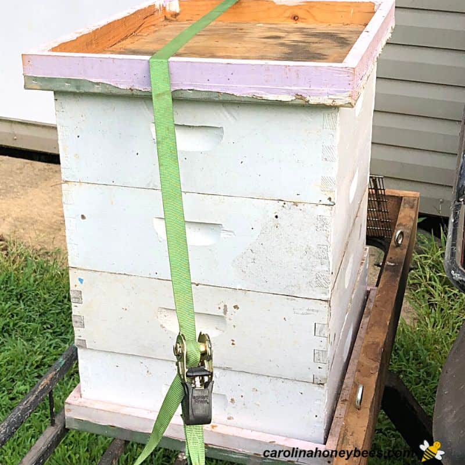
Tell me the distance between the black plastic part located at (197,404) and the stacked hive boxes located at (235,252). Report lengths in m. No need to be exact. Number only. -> 0.3
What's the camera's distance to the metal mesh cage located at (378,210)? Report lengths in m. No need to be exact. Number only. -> 2.3
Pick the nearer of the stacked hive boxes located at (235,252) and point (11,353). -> stacked hive boxes located at (235,252)
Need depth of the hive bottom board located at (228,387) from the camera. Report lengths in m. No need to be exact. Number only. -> 1.7
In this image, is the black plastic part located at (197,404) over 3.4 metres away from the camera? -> Nope
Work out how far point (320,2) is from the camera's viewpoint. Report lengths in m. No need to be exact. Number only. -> 1.9
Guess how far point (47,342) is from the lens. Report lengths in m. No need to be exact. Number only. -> 2.7
